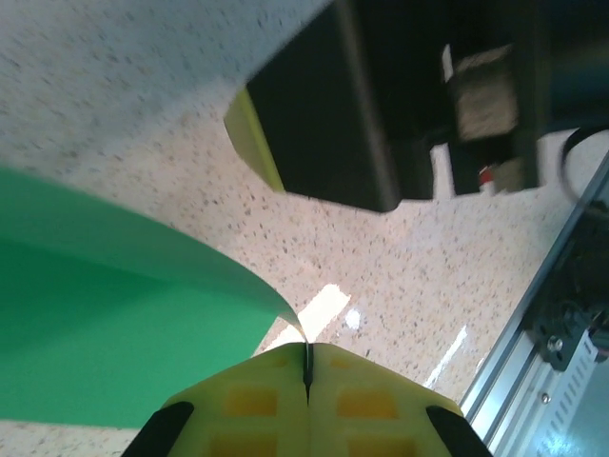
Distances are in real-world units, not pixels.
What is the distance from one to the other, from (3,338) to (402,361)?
24.2 centimetres

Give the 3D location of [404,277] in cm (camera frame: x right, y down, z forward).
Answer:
(7.7, 3.8, 28.5)

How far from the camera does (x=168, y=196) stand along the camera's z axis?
21.1 centimetres

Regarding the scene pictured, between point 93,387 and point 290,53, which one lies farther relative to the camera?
point 93,387

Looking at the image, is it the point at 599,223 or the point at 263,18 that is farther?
the point at 599,223

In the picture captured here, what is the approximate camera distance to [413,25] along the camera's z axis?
0.298ft

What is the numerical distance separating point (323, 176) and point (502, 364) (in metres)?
0.31

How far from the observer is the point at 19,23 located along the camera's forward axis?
18.5cm

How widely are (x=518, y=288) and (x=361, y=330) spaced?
185mm

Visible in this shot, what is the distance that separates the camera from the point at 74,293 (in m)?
0.18

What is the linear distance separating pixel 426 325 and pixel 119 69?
0.895ft

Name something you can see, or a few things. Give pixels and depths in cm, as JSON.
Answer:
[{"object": "blurred black casing", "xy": [333, 114], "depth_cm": 10.2}, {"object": "sheet", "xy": [114, 324], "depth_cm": 18.9}]

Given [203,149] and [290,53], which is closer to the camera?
[290,53]

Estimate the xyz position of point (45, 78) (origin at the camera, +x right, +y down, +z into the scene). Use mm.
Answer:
(-133, -77, 188)

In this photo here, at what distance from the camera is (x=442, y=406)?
62 mm

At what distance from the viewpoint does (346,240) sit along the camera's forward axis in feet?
0.86

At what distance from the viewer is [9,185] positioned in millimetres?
172

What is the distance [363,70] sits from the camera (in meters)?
0.10
